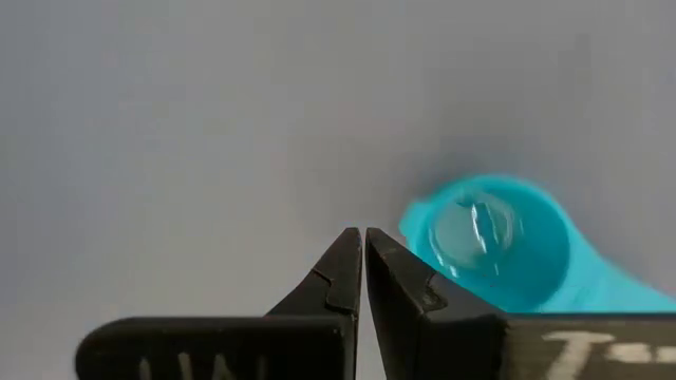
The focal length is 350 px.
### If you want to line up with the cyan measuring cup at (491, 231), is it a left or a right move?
The cyan measuring cup at (491, 231)? right.

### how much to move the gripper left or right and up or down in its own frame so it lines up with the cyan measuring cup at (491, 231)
It's 7.6 cm to the right and 3.3 cm down in the gripper's frame.

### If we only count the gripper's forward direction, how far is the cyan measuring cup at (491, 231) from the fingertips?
Close to 7.3 cm.

